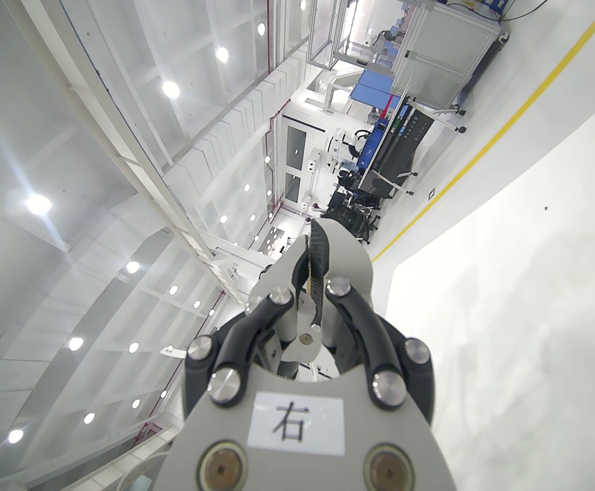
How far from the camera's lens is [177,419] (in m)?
5.867

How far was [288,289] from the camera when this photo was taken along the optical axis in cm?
10.7

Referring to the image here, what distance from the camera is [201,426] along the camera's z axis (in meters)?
0.060

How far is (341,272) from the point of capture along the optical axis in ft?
0.354

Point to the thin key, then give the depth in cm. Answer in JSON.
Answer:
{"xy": [309, 285], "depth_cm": 13.6}

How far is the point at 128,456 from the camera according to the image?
4816 millimetres

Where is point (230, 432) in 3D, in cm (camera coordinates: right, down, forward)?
(-1.8, 5.7, 5.8)

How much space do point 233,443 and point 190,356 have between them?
1.39 inches

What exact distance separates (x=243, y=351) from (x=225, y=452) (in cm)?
2.9

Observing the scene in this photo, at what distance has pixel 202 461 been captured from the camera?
0.172 ft

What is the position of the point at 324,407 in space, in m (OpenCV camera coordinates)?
(0.009, 0.052, 0.063)

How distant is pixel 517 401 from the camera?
0.694 feet

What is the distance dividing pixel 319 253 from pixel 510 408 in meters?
0.309

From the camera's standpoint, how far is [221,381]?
2.74 inches

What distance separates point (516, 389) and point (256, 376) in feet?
1.072
